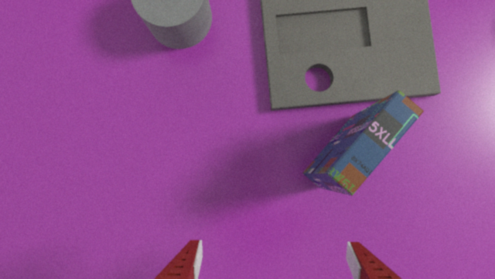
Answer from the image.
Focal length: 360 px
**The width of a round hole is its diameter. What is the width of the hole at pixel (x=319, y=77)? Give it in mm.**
about 19 mm

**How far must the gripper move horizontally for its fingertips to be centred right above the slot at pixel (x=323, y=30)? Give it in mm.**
about 136 mm

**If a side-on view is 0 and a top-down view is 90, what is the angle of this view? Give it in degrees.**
about 85°

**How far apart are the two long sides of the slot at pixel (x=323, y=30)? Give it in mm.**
about 28 mm

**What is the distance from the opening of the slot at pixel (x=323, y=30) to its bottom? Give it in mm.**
about 4 mm

